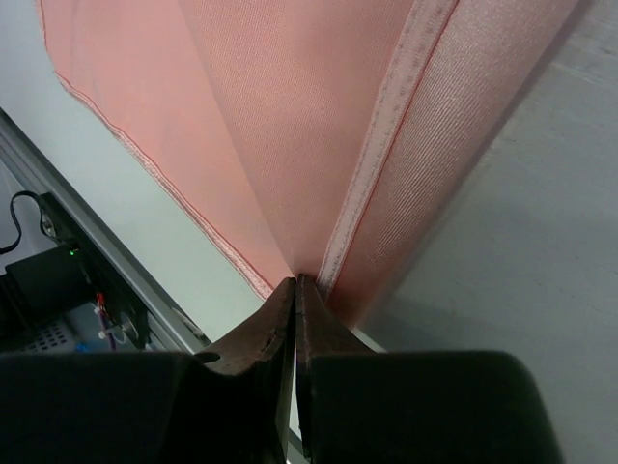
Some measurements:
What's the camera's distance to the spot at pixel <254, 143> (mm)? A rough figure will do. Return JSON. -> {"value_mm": 140}
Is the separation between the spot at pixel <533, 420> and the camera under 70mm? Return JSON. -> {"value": true}
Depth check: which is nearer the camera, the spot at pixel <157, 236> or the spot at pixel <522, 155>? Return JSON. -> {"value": "spot at pixel <522, 155>"}
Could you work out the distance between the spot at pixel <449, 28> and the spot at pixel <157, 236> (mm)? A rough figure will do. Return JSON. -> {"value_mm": 208}
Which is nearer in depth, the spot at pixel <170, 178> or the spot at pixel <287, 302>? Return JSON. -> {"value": "spot at pixel <287, 302>"}
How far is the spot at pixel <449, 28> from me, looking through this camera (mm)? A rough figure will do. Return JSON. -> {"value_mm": 80}
